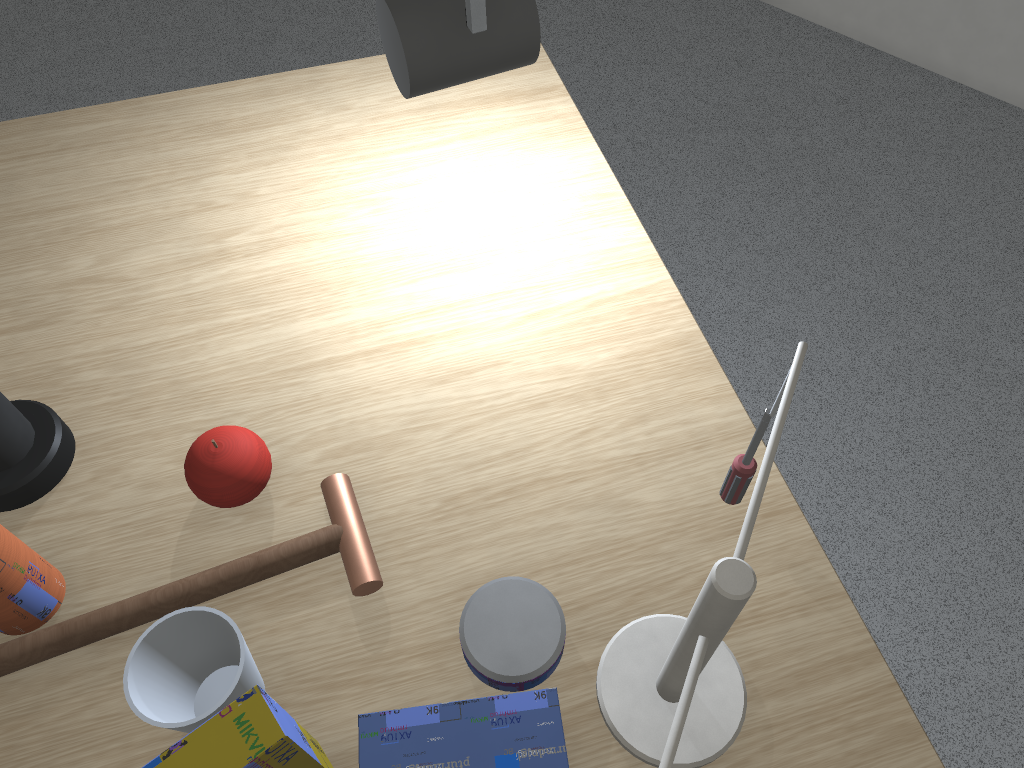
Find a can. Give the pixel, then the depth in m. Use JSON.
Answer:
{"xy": [512, 633], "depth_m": 0.617}

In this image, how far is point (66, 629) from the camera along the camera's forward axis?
634 mm

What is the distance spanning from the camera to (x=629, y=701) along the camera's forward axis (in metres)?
0.61

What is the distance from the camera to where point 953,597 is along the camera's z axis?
161.8 centimetres

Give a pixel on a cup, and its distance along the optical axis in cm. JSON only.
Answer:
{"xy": [188, 669], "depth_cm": 60.8}

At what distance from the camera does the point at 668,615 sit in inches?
25.41

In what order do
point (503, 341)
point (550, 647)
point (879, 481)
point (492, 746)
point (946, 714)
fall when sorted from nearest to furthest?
point (492, 746)
point (550, 647)
point (503, 341)
point (946, 714)
point (879, 481)

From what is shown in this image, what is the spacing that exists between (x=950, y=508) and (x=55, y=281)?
1754mm

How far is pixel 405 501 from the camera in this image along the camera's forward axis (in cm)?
72.4

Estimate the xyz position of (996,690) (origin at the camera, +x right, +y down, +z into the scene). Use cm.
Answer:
(93.3, 59.0, 151.1)

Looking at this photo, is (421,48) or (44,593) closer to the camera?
(421,48)

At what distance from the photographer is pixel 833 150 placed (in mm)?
2445

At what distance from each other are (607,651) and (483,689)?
0.10 metres

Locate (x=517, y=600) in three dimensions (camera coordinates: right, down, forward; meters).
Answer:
(0.004, 0.174, 0.632)

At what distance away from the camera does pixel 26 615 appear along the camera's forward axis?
0.64m

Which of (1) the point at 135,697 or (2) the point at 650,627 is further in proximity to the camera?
(2) the point at 650,627

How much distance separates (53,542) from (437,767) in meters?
0.42

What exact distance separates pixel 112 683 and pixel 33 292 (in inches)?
18.76

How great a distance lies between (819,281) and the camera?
2.13m
